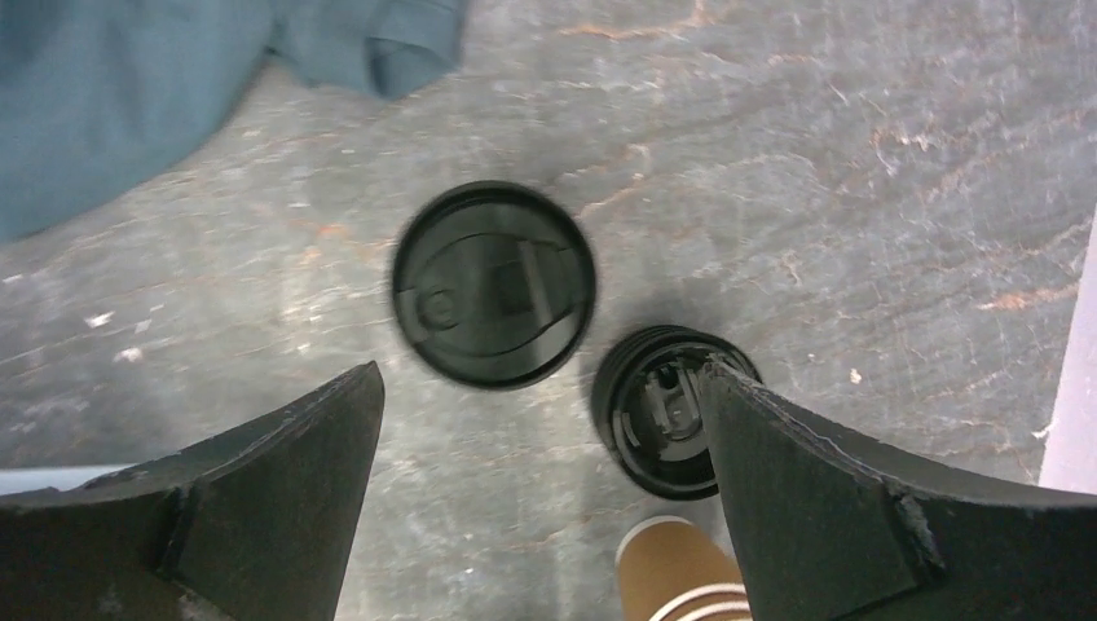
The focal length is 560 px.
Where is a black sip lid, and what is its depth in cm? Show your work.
Pixel: (493, 268)
Opposite edges: (447, 376), (539, 194)
Size in the image = sqrt((539 - 447)^2 + (376 - 194)^2) = 204 px
Physical size: about 8.3 cm
Depth = focal length * physical size / size in the image = 560 * 8.3 / 204 = 22.8 cm
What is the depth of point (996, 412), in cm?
37.4
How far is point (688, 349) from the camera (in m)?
0.290
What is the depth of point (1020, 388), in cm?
37.3
